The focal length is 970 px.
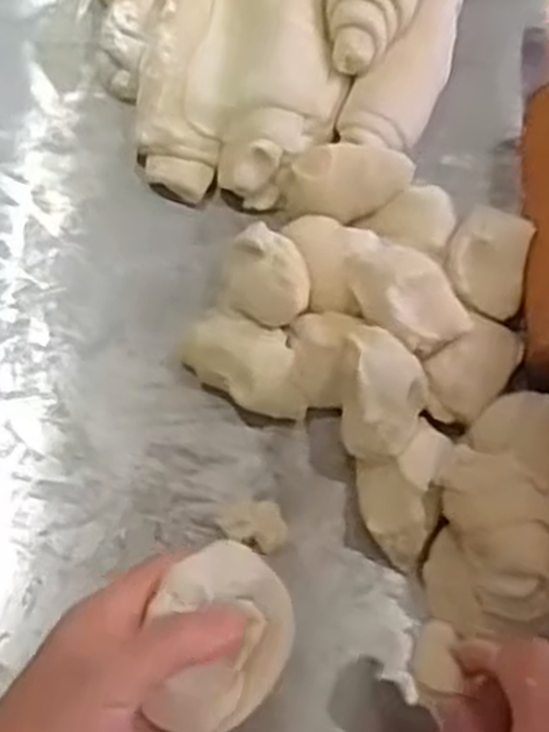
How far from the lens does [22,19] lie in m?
0.585

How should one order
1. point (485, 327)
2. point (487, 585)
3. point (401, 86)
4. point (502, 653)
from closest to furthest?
point (502, 653) < point (487, 585) < point (485, 327) < point (401, 86)

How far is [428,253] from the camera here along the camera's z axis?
52.0 cm

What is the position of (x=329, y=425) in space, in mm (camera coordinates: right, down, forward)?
(28, 31, 505)

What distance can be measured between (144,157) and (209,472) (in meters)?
0.184

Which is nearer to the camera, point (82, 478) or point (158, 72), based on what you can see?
point (82, 478)

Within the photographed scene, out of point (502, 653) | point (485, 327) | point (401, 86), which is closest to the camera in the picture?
point (502, 653)

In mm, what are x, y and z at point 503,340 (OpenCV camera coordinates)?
(116, -12, 503)

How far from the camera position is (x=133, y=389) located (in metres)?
0.499

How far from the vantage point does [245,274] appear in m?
0.480

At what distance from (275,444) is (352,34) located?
23.4 centimetres

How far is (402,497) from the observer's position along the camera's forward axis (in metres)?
0.455

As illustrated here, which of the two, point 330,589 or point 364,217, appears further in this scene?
point 364,217

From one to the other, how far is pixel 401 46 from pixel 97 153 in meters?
0.184

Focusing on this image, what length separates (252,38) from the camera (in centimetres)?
53.8

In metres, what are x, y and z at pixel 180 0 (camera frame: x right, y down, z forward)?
(-0.053, -0.205, 0.550)

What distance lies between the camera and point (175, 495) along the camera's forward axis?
1.586 ft

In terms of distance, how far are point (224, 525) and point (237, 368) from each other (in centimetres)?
7.8

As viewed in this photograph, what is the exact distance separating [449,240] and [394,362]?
0.096 metres

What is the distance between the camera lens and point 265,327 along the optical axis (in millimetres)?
487

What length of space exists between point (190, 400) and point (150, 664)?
181 mm

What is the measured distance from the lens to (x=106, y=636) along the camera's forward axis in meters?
0.363

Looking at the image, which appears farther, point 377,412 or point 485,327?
point 485,327
